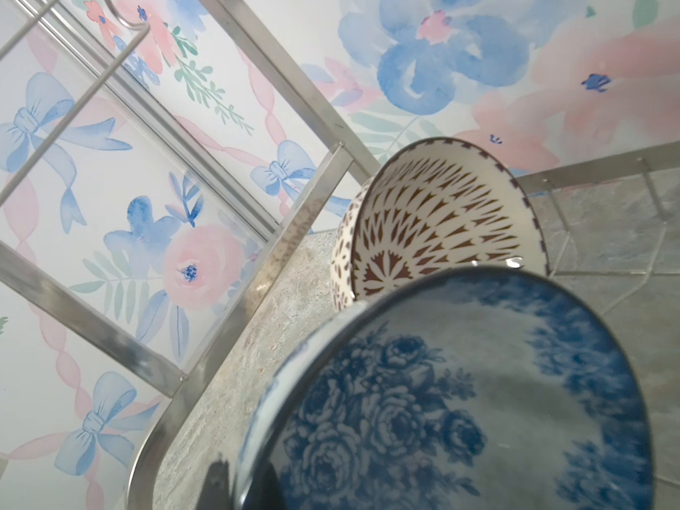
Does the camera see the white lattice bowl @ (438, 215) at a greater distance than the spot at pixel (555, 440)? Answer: Yes.
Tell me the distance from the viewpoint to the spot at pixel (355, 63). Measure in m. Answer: Somewhere near 0.333 metres.
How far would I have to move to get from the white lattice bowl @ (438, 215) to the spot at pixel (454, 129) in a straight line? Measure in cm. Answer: It comes to 14.5 centimetres.
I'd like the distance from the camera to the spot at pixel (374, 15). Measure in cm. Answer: 29.5 centimetres or so.
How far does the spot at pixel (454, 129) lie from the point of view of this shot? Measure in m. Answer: Approximately 0.338 metres.
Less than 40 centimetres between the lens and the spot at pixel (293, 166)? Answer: No.
